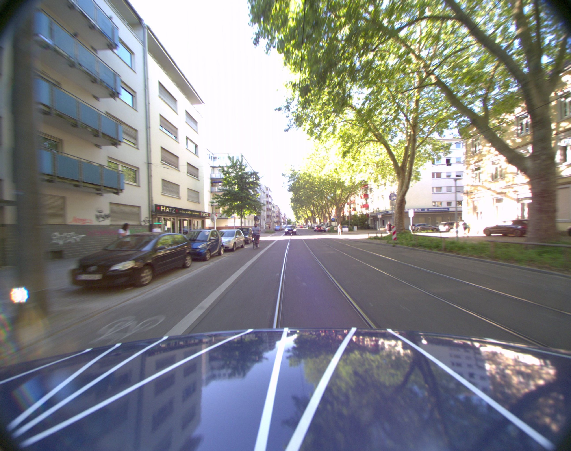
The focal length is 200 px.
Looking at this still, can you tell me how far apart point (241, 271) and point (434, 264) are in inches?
311

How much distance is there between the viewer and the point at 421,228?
96.7 ft

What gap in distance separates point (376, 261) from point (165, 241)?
28.1ft

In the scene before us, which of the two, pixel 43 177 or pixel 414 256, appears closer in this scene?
pixel 43 177

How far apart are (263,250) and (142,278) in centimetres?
938

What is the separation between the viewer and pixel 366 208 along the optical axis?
58.3 meters

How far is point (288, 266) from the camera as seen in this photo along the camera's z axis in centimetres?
838

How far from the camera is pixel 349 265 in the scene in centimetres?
830

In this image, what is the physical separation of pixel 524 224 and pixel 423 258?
164 inches

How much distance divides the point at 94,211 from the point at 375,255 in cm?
1573

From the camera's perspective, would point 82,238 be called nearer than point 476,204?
Yes

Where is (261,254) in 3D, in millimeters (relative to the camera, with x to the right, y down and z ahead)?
(-1582, 1651, 12657)

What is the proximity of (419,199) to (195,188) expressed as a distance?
1537 inches

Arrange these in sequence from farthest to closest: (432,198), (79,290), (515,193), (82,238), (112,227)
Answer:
(432,198) > (515,193) > (112,227) > (82,238) > (79,290)

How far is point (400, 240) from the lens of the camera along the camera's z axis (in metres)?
17.2

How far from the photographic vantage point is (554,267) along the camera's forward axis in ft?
21.6

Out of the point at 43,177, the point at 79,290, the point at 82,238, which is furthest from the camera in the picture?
the point at 82,238

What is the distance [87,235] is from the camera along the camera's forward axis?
10.8 m

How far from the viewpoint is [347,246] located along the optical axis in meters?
15.4

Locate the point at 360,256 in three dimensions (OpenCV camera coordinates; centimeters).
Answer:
(389, 151, 1060)

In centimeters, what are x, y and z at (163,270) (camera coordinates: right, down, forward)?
(-396, 138, 643)

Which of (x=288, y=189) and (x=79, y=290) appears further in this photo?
(x=288, y=189)

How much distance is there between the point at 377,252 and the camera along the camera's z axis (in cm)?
1218
